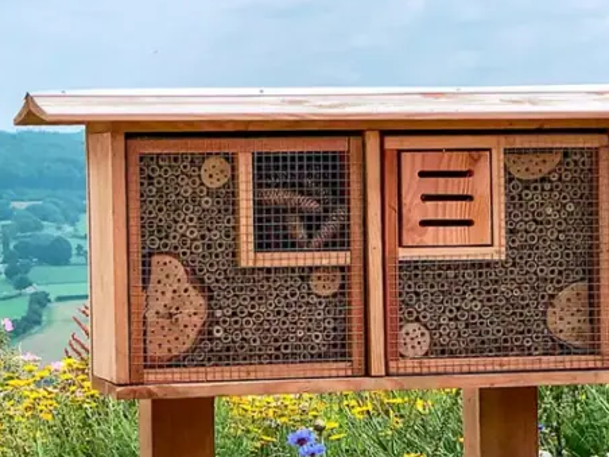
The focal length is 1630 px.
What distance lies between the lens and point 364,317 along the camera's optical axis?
3672 millimetres

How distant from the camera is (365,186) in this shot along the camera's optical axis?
12.0 ft

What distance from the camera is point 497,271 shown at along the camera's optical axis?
3765 millimetres

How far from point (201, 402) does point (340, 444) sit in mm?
1458

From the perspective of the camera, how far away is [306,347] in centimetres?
367

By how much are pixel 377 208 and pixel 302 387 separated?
44 centimetres

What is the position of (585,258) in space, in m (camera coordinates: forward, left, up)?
(3.80, -0.66, -0.07)

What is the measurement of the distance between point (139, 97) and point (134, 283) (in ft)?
1.42

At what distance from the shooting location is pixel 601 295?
379 centimetres

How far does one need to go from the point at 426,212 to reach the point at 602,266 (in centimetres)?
45

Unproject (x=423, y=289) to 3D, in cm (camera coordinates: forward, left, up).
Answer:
(372, -27, -14)

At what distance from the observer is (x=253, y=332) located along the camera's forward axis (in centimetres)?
364

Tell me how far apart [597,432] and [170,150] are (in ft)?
6.37

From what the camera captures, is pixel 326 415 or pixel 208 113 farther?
pixel 326 415

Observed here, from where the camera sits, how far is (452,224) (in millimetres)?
3711

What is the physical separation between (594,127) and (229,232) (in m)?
0.89

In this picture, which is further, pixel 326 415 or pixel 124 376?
pixel 326 415

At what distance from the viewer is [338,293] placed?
12.1ft

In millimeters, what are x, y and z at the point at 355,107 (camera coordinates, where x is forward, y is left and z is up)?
(3649, -113, 271)

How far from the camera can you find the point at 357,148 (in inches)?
144

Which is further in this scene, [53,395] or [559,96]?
[53,395]
